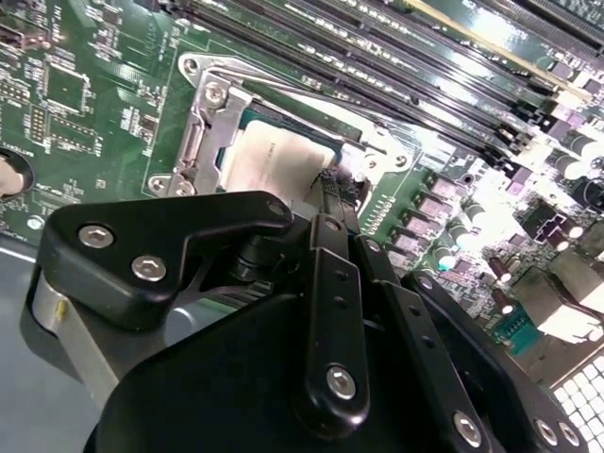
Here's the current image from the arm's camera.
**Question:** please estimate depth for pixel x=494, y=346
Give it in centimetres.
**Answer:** 10.1 centimetres

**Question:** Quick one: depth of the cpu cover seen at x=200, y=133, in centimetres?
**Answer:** 15.4 centimetres

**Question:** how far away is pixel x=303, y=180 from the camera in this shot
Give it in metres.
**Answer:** 0.162 metres

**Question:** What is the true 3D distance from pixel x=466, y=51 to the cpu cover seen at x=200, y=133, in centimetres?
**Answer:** 10.7 centimetres

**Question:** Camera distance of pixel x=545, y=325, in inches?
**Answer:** 6.7 inches

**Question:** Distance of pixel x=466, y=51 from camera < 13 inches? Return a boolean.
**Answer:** True

